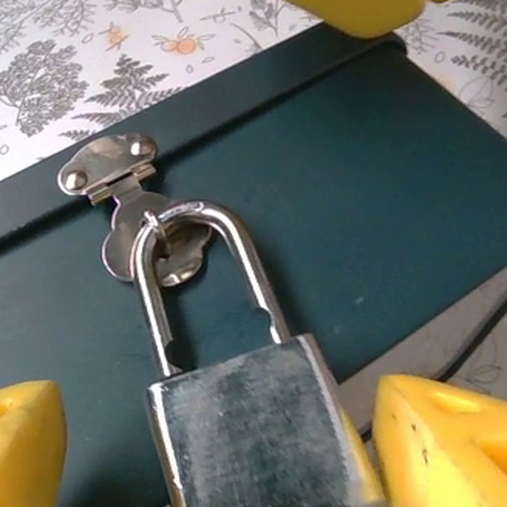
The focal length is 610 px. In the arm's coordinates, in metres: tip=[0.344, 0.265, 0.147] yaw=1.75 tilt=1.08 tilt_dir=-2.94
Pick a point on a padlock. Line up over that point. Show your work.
Padlock: at (251, 433)
Spot straight below the gripper: (219, 407)
Error right in the image: about 0.004 m
Error up in the image: about -0.005 m
Image right, in the arm's axes = (cos(yaw), sin(yaw)) = (cos(1.75), sin(1.75)) = (-0.178, 0.984)
Image up, in the arm's axes = (-sin(yaw), cos(yaw)) = (-0.984, -0.178)
Move = error right * image right + error up * image up = 0.004 * (-0.178, 0.984) + (-0.005) * (-0.984, -0.178) = (0.004, 0.005) m
New position = tip + move = (0.344, 0.265) + (0.004, 0.005) = (0.348, 0.270) m
Length of the move = sqrt(0.004^2 + 0.005^2) = 0.006 m
Lined up already (within 0.02 m)? 0.006 < 0.02, so yes
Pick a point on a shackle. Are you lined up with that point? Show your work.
Shackle: at (246, 271)
Spot straight below the gripper: (219, 407)
Error right in the image: about 0.005 m
Error up in the image: about 0.024 m
Image right, in the arm's axes = (cos(yaw), sin(yaw)) = (cos(1.75), sin(1.75)) = (-0.178, 0.984)
Image up, in the arm's axes = (-sin(yaw), cos(yaw)) = (-0.984, -0.178)
Move = error right * image right + error up * image up = 0.005 * (-0.178, 0.984) + 0.024 * (-0.984, -0.178) = (-0.025, 0.001) m
New position = tip + move = (0.344, 0.265) + (-0.025, 0.001) = (0.319, 0.266) m
Length of the move = sqrt((-0.025)^2 + 0.001^2) = 0.025 m
Lined up (within 0.02 m)? 0.025 >= 0.02, so no
